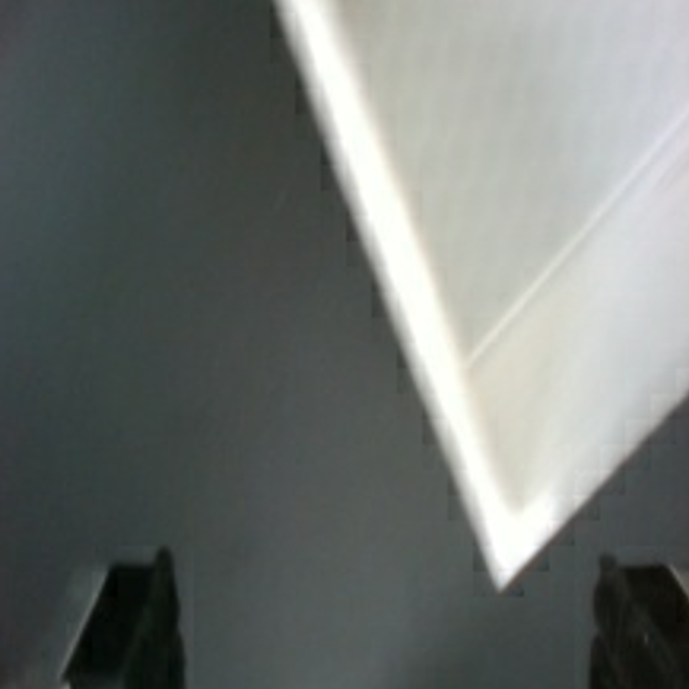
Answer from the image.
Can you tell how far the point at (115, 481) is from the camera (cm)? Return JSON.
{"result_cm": 13.2}
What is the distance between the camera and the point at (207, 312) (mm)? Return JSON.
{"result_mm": 122}
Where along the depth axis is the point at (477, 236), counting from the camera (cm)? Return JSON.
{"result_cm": 11.5}
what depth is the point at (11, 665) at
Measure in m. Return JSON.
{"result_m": 0.144}
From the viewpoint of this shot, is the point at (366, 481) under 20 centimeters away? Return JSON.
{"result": true}
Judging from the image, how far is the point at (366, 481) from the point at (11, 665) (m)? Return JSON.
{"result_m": 0.106}
